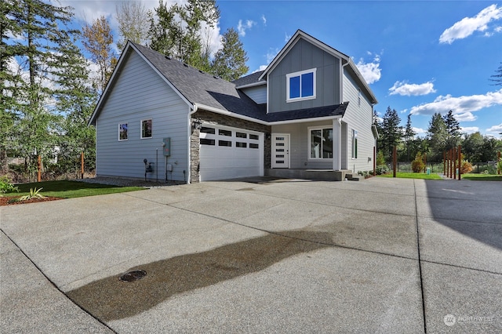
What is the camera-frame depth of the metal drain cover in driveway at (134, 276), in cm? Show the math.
Edge pixels: (119, 278), (146, 272)
Physical span parallel to the image plane ≈ 29.1 cm
Apparent span = √((146 − 119)² + (278 − 272)²) = 28 px
Focal length ≈ 230 px
Distance = focal length × physical span ÷ apparent span = 230 × 29.1 ÷ 28 = 239.0 cm
